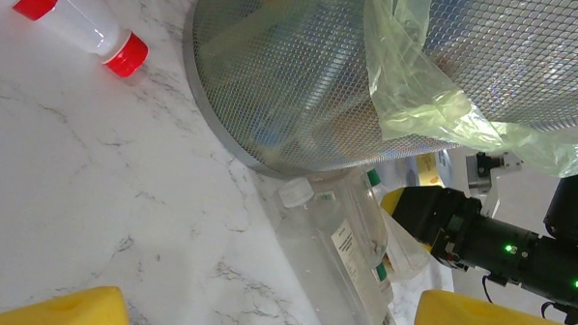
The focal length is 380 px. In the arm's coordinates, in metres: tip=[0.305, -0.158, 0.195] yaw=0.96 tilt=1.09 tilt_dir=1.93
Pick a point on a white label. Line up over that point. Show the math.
White label: pixel (351, 254)
Going straight down, the gripper lands at: (35, 304)
Gap right in the picture ~ 0.247 m
Gap up in the picture ~ 0.050 m
Picture right, in the arm's axes = (cos(yaw), sin(yaw)) = (cos(0.96), sin(0.96)) = (0.574, 0.819)
Picture up, in the arm's axes = (-sin(yaw), cos(yaw)) = (-0.819, 0.574)
Move = gap right * picture right + gap up * picture up = 0.247 * (0.574, 0.819) + 0.050 * (-0.819, 0.574) = (0.101, 0.231) m
New position = tip + move = (0.305, -0.158) + (0.101, 0.231) = (0.406, 0.073) m
Distance to move = sqrt(0.101**2 + 0.231**2) = 0.252 m
Already lined up (within 0.02 m)? 0.252 >= 0.02, so no
